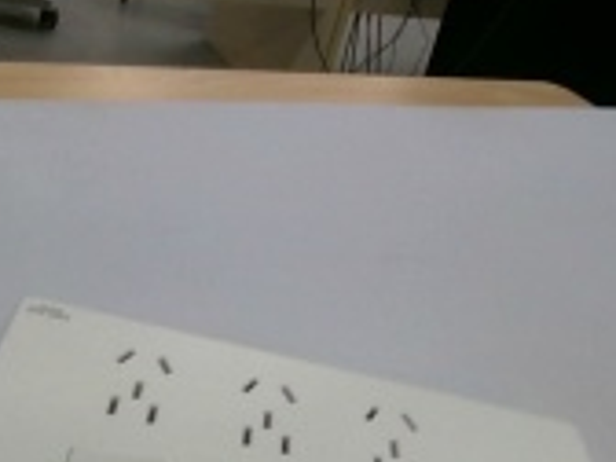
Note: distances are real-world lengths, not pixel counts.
Euclidean the spot at (x=254, y=434)–the spot at (x=353, y=342) ... 103 mm
the spot at (x=5, y=177) z-depth ... 381 mm
the spot at (x=254, y=434) range from camera ... 259 mm
Euclidean the spot at (x=5, y=177)–the spot at (x=9, y=210) ... 29 mm
the spot at (x=353, y=342) camera depth ... 353 mm
the spot at (x=251, y=335) distance from lens ... 338 mm
